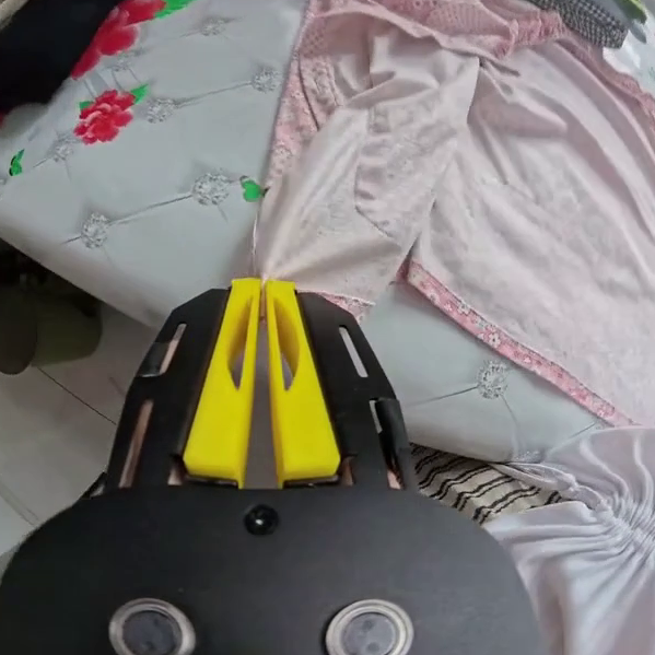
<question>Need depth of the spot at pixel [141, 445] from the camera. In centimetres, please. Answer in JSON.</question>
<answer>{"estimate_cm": 6.1}</answer>
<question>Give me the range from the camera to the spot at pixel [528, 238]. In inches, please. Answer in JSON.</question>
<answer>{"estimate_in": 9.7}</answer>
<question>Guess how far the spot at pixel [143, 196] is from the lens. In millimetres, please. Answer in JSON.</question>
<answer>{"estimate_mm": 207}</answer>
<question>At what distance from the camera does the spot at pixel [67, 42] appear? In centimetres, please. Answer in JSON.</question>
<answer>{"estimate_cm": 15.2}</answer>
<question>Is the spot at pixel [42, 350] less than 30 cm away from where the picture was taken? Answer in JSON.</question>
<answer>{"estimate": false}</answer>
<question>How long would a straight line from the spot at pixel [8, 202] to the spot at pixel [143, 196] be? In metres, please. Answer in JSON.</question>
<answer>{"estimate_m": 0.185}</answer>
